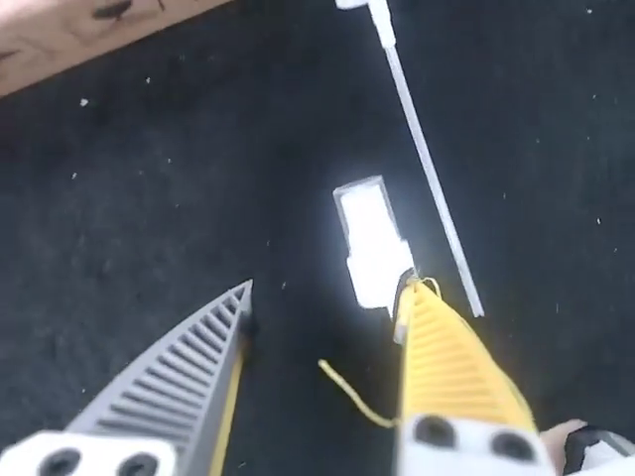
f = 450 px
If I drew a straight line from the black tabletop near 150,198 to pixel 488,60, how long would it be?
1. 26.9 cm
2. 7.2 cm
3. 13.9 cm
3. 13.9 cm
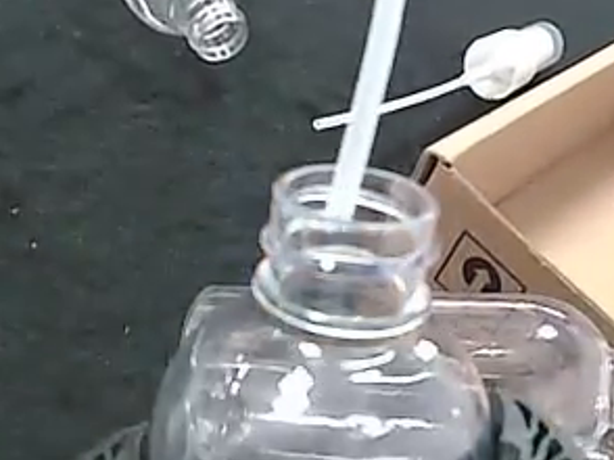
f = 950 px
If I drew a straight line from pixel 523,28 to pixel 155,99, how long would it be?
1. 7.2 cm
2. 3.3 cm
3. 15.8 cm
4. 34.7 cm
3. 15.8 cm
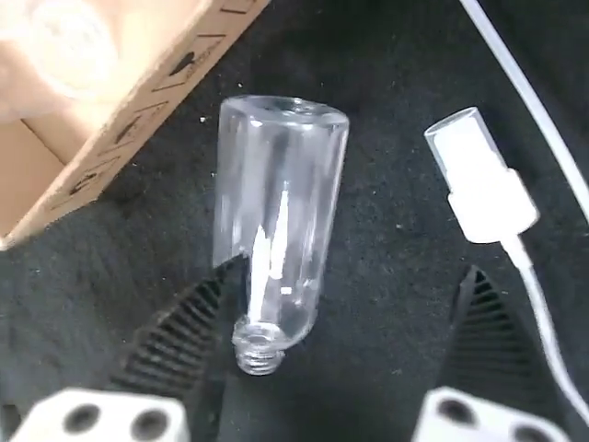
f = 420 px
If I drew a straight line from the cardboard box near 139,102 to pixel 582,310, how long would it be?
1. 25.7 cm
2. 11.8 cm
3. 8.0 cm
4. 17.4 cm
4. 17.4 cm
